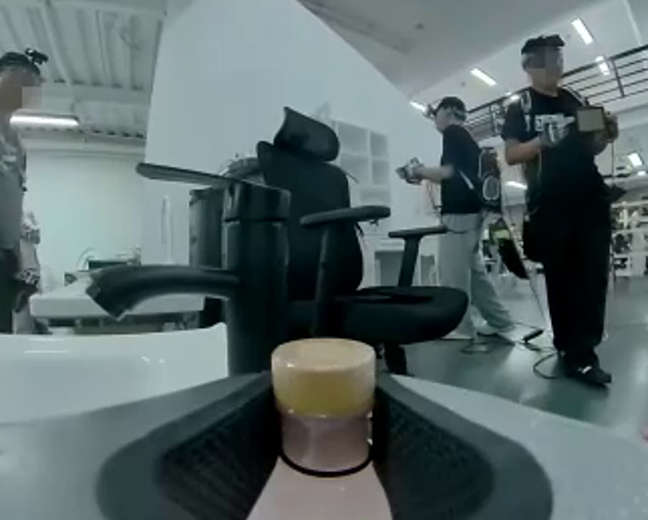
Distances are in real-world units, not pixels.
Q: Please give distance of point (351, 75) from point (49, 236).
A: 14.9 ft
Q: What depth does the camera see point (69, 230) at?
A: 11.8 ft
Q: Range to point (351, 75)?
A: 9.4 ft
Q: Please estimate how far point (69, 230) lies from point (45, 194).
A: 2.1 ft
